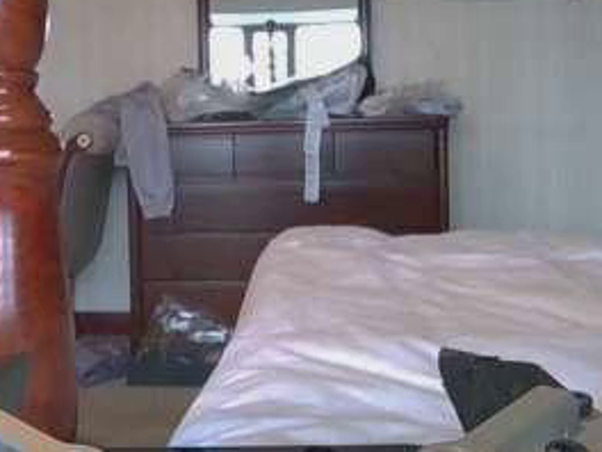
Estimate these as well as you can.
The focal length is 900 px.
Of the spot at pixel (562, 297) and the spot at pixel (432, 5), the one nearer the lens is the spot at pixel (562, 297).
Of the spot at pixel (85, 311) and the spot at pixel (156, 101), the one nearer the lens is the spot at pixel (156, 101).
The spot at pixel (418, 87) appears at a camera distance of 3.35 m.
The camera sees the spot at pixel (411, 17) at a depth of 3.68 m.
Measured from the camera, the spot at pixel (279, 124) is 3.23 m away.
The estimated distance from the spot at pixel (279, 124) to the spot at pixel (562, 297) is 2.20 m.
